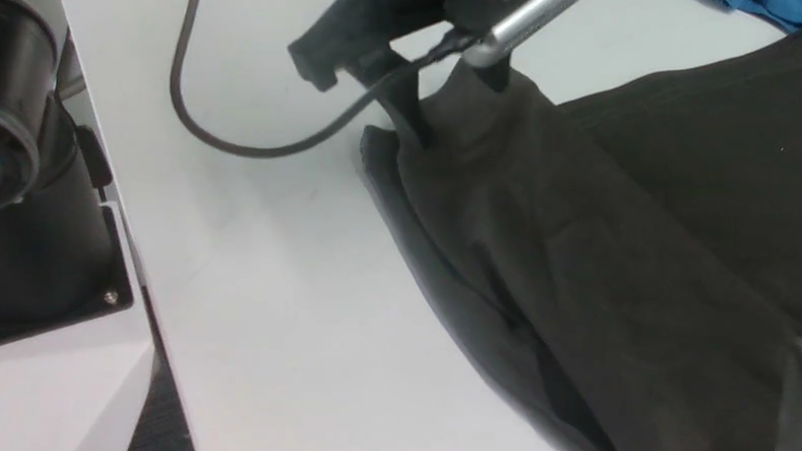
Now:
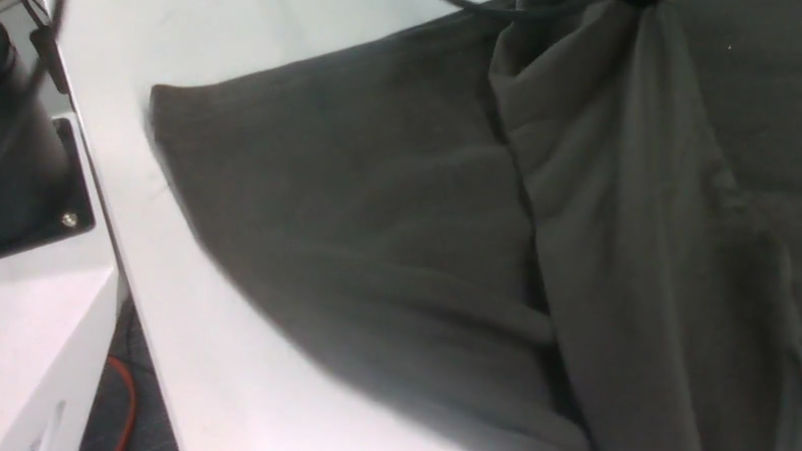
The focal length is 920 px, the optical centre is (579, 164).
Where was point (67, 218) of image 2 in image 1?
[108, 296]
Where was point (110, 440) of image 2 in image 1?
out of view
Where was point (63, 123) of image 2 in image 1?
[107, 210]
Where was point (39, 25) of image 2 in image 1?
[85, 123]
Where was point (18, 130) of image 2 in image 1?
[72, 213]
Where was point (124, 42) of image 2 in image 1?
[164, 138]
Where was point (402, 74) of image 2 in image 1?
[416, 169]
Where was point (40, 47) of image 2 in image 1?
[86, 142]
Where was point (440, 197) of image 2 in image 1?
[451, 279]
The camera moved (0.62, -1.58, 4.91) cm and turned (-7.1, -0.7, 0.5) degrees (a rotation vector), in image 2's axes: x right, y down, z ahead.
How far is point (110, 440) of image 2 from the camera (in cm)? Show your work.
In image 1: out of view, so can't triangulate
Estimated depth ~ 113.1 cm
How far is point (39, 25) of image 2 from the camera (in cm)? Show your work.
In image 1: (85, 123)
Lens distortion: small
Without the rotation = (85, 123) rotated by (7.1, 0.7, -0.5) degrees = (92, 13)
Shift in x = 92 - 39 = 53 px
Pixels from centre = 92 - 579 = -487 px
Depth = (focal length * move right - pixels from centre * move ahead) / shift = (920 * 0.62 - (-487) * 4.91) / 53 = (570.4 - (-2391.17)) / 53 = 2961.57 / 53 = 55.9 cm
